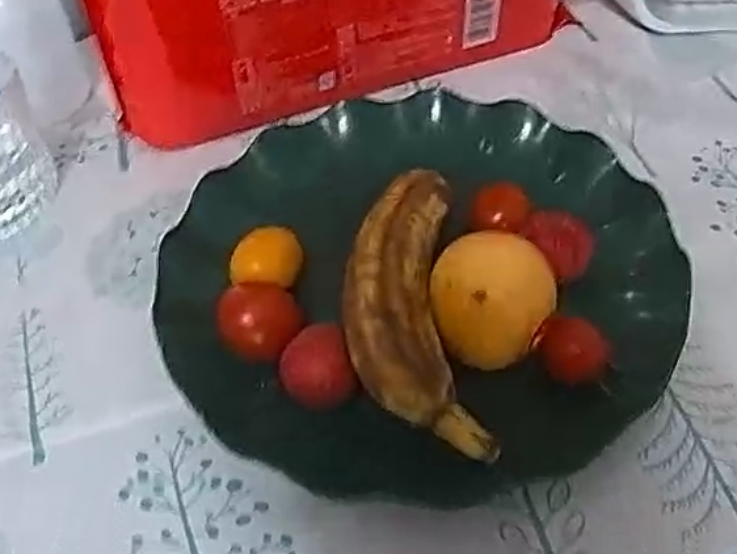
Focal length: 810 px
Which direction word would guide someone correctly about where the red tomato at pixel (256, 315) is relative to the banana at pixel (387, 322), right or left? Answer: Left.
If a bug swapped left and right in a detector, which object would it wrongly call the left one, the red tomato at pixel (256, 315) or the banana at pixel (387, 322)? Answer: The banana.
